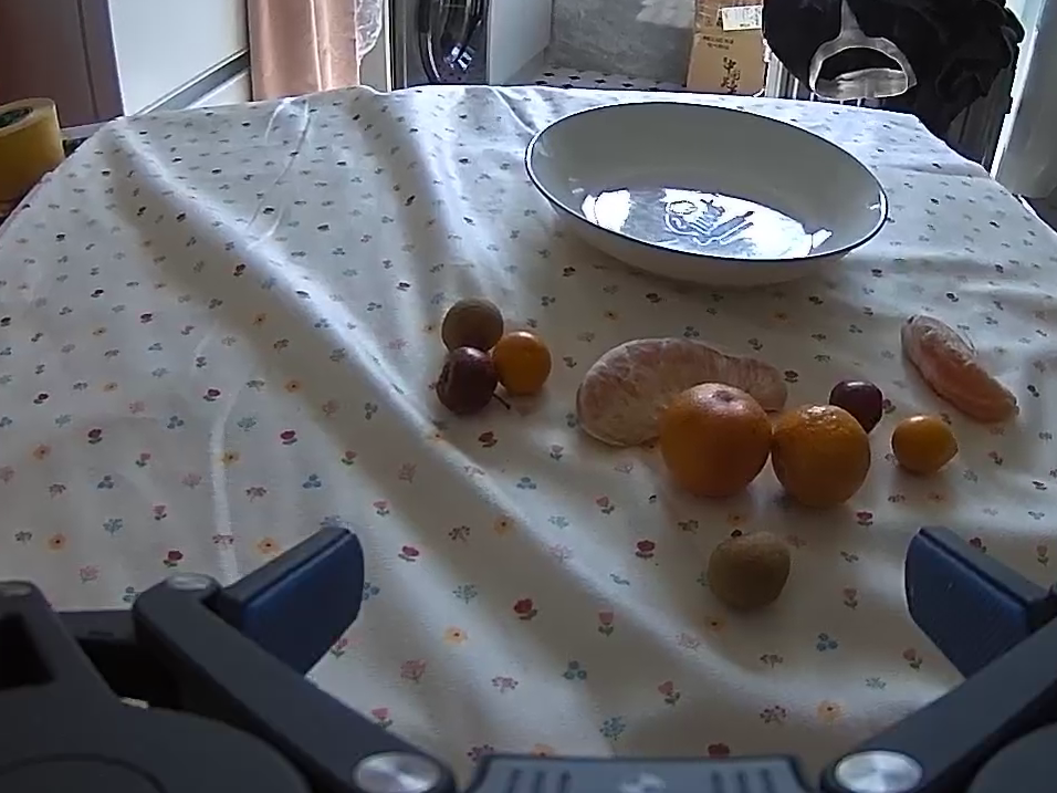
If you set aside whichever of the yellow tape roll and the brown round fruit at (749,570) is farther from the camera, is the brown round fruit at (749,570) what remains? Format: JSON

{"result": "yes"}

Ranked by vertical place in the image, with rank 1 nearest the top edge, which of the yellow tape roll or the brown round fruit at (749,570) has the higher-numbered rank? Format: JSON

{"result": "the brown round fruit"}

From this camera angle, which side of the yellow tape roll should you search to find the brown round fruit at (749,570): right or left? Format: JSON

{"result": "right"}

If the robot finishes with the yellow tape roll and moves on to the brown round fruit at (749,570), is its sideways motion in the image to the left or right? Format: JSON

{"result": "right"}

Looking from the bottom of the picture upward, is the yellow tape roll seen earlier than the brown round fruit at (749,570)? Format: JSON

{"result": "no"}

Suppose a sheet of paper hides the photo's left half. Would most of the empty white bowl at (707,160) be hidden? Format: JSON

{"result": "no"}

